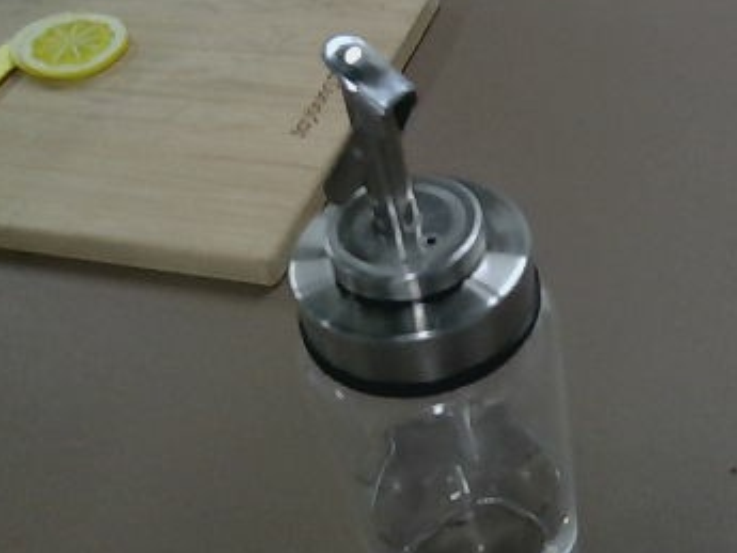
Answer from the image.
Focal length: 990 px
(1) How far apart, point to point, are the shiny metal cap at (415, 270) and the surface at (650, 161), in cm? Round it. Tell me briefly.
Solution: approx 29 centimeters
(2) How far apart, point to point, are the surface at (413, 389) and the surface at (626, 137), in cm? Round it. Tell me briefly.
Solution: approx 30 centimeters
(3) How far apart, point to point, are the surface at (65, 257) and the surface at (278, 393), in cm? Round it. Tell me briefly.
Solution: approx 15 centimeters
